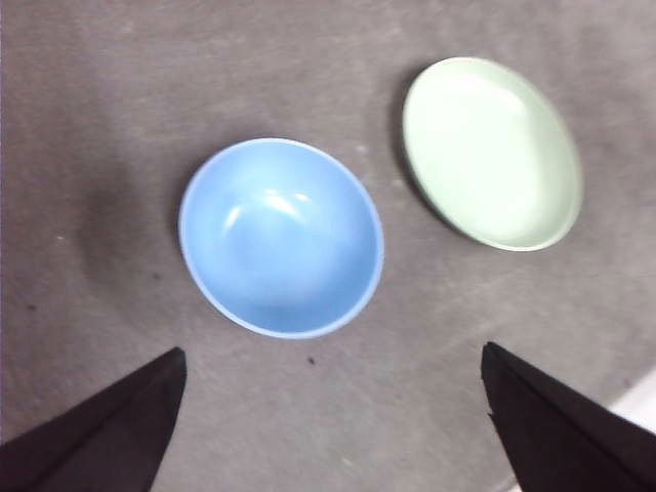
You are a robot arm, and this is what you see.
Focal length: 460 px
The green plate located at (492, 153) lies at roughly 467 mm from the camera.
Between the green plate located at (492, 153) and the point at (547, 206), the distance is 76 mm.
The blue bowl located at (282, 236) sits 353 mm from the camera.
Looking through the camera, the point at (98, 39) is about 351 mm away.
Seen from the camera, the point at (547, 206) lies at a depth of 465 mm.
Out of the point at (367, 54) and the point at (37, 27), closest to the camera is the point at (37, 27).
